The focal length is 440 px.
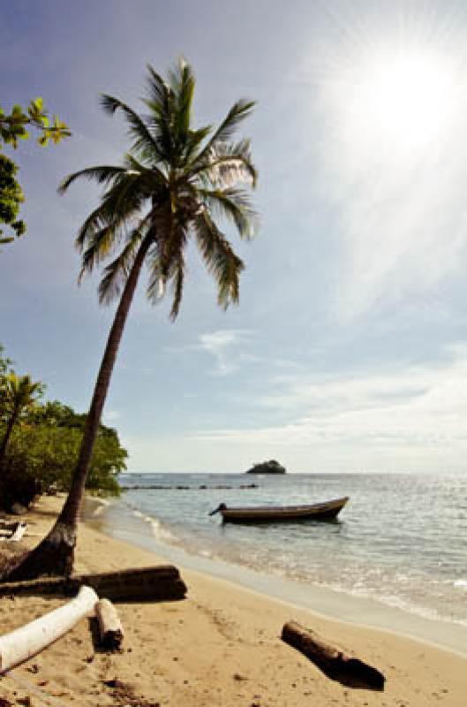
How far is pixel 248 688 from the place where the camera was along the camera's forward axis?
505 cm

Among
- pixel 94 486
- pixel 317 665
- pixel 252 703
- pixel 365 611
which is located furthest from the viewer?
pixel 94 486

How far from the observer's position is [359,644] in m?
7.43

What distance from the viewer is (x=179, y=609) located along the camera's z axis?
792 centimetres

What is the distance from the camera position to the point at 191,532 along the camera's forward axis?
26.0m

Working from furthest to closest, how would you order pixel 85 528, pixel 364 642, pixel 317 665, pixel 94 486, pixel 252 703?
pixel 94 486, pixel 85 528, pixel 364 642, pixel 317 665, pixel 252 703

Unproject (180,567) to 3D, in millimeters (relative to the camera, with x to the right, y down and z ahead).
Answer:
(-1668, 6740, 13812)

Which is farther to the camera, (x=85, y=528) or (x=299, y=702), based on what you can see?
(x=85, y=528)

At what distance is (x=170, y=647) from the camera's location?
6113mm

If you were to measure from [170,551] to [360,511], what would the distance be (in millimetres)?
31134

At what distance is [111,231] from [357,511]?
40.8 m

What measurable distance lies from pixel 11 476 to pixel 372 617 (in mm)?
18563

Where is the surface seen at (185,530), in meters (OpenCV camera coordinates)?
(-2.90, 10.76, 26.66)

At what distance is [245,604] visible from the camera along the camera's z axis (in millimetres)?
9445

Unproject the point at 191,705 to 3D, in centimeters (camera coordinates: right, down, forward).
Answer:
(-44, 366, 456)

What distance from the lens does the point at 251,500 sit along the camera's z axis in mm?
67500

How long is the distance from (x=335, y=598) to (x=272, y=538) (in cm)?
1286

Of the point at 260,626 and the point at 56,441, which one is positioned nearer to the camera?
the point at 260,626

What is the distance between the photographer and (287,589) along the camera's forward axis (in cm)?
1188

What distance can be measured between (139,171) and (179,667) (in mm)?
9818

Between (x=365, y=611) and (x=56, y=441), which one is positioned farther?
(x=56, y=441)

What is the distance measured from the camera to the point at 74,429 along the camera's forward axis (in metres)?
28.1

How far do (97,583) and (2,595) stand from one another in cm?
153
